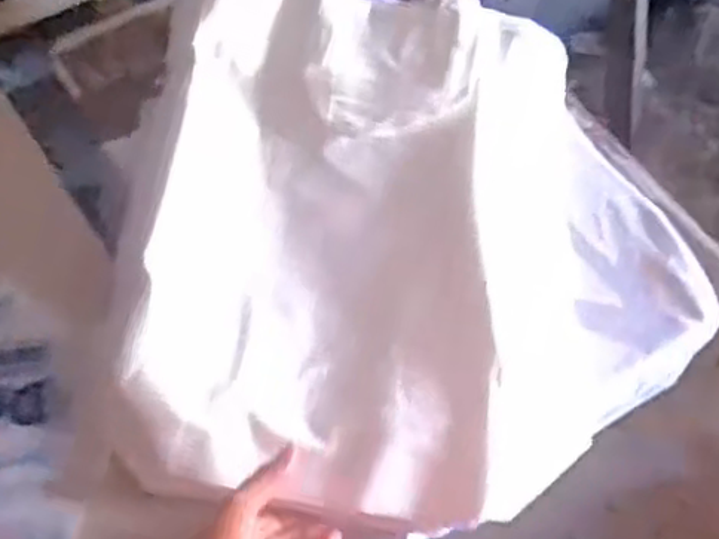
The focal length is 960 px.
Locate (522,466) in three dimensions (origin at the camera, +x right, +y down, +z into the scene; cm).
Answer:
(12.0, 14.6, 71.3)

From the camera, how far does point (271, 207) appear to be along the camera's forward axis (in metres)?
0.792

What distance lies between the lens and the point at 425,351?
2.434 feet

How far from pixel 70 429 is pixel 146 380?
6.8cm

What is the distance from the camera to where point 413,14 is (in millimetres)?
882

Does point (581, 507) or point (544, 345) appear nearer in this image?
point (544, 345)

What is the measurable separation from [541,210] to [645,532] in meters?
0.789

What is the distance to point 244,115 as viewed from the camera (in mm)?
838

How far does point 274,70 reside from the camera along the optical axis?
848mm

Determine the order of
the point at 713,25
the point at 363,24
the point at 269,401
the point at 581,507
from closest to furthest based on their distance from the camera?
the point at 269,401
the point at 363,24
the point at 581,507
the point at 713,25

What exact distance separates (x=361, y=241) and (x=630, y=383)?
0.253 meters

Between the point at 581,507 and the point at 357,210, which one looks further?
the point at 581,507

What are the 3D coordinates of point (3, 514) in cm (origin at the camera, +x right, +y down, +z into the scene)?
(-25.3, 17.4, 67.6)

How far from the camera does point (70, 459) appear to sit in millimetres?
688

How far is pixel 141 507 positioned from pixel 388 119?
386 millimetres

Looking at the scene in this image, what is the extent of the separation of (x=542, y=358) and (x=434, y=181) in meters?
0.175

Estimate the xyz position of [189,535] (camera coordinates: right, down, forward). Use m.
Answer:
(-0.120, 0.187, 0.671)

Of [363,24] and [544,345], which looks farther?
[363,24]

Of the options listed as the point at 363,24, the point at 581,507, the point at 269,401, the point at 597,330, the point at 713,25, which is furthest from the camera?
the point at 713,25

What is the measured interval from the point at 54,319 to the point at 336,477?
24.3 centimetres

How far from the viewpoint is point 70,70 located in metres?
0.892

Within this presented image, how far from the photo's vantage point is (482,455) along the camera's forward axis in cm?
70.5

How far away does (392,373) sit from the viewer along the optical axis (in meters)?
0.733
